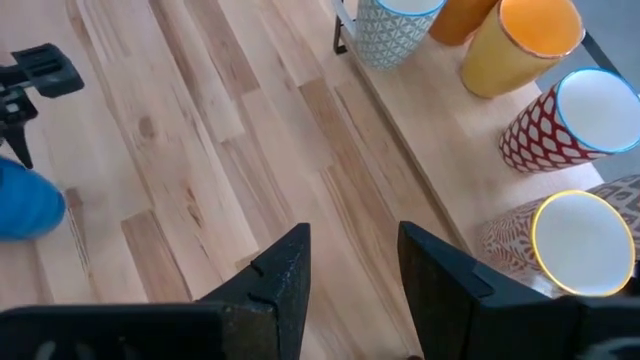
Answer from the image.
| sideways move to the blue mug @ (x=32, y=200) | left by 29.3 centimetres |
| jaw tip to the red-patterned mug @ (x=576, y=126) distance | 27.8 centimetres |
| forward gap from the jaw tips along the tool axis to the blue mug @ (x=32, y=200) | 18.5 centimetres |
| the yellow-rimmed white mug @ (x=556, y=244) horizontal side vs hand | right |
| fingers to the yellow-rimmed white mug @ (x=556, y=244) forward along the approach axis | 12.2 centimetres |
